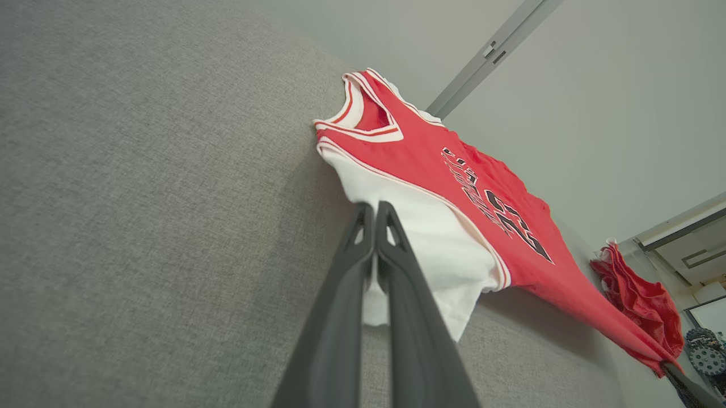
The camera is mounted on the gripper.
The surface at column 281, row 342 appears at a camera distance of 13 centimeters.
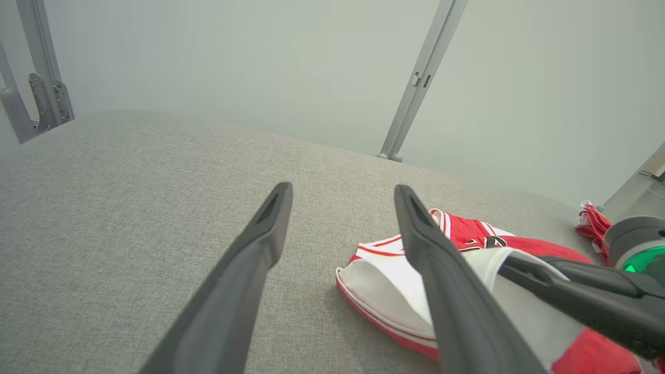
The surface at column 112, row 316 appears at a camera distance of 17 centimeters.
